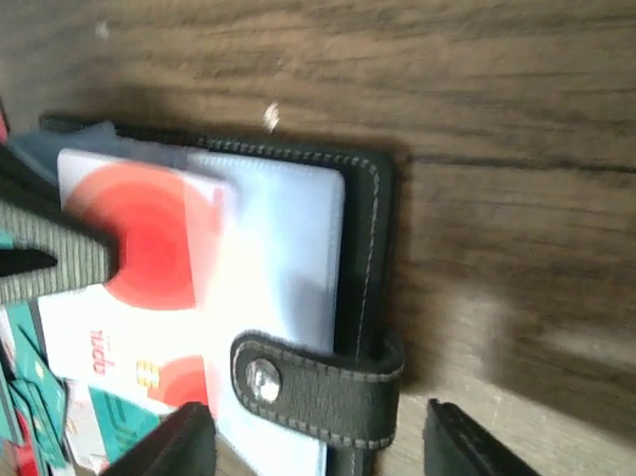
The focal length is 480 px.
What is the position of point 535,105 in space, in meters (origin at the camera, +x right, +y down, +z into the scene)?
(0.039, -0.024, 0.086)

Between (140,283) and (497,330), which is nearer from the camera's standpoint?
(497,330)

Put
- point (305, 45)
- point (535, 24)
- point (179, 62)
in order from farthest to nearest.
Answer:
point (179, 62)
point (305, 45)
point (535, 24)

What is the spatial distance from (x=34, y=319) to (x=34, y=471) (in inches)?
5.47

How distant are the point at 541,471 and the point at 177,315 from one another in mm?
104

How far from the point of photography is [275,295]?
0.119 metres

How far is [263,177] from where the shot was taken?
0.116 meters

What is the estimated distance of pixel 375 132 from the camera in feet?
0.348

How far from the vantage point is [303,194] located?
11.0cm

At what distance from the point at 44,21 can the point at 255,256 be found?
130 millimetres

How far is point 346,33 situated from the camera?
0.344 ft

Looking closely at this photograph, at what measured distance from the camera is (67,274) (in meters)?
0.140

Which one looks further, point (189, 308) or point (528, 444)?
point (189, 308)

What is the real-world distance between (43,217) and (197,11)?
71 millimetres

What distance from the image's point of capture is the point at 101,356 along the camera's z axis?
0.531 ft

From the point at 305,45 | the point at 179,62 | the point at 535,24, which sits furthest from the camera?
the point at 179,62

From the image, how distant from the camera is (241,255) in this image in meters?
0.124

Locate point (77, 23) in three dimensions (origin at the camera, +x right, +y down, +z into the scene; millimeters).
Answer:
(-82, -73, 163)

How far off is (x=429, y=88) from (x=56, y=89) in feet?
0.493

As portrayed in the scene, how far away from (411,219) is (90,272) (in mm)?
96

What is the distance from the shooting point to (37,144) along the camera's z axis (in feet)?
0.519

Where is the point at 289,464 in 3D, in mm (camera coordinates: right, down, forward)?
(-8, 64, 131)

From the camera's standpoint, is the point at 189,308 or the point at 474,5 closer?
the point at 474,5
